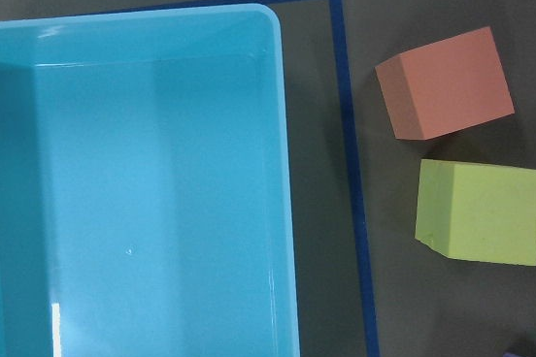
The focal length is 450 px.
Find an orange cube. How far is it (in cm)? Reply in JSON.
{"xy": [443, 87], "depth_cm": 29.9}
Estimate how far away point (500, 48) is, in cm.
35.3
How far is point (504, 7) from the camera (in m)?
0.352
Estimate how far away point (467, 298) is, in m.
0.357
